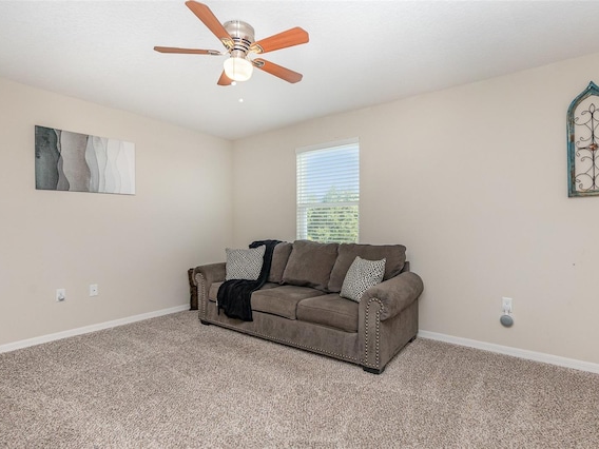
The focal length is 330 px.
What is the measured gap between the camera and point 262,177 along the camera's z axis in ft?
15.6

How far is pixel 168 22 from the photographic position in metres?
2.17

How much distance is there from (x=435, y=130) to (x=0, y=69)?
12.6ft

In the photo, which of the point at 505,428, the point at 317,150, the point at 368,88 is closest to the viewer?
the point at 505,428

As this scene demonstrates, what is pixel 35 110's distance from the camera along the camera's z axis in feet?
10.7

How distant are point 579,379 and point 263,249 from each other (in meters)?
3.04

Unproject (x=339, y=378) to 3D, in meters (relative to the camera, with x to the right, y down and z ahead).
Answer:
(0.29, 1.13, 2.43)

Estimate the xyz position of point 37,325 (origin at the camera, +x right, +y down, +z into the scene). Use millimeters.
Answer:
(-2477, 955, 3261)

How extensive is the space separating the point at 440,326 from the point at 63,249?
381 centimetres

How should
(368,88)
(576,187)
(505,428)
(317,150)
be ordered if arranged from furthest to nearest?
(317,150) > (368,88) > (576,187) > (505,428)

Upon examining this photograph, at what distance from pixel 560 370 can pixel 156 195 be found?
4411mm

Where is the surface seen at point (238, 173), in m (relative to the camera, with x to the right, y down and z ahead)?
(-0.91, -0.77, 5.07)

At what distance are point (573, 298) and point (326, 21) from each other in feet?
9.07

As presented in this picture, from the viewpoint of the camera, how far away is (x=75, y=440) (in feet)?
5.87

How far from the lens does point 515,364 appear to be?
259 centimetres

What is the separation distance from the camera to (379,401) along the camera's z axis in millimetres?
2103

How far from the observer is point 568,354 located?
253 cm

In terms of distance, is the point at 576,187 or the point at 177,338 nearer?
the point at 576,187

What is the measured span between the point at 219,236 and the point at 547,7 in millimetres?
4309

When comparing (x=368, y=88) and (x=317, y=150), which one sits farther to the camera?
(x=317, y=150)

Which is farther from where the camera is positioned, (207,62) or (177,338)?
(177,338)

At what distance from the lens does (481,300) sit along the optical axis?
296 centimetres

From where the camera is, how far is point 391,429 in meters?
1.81
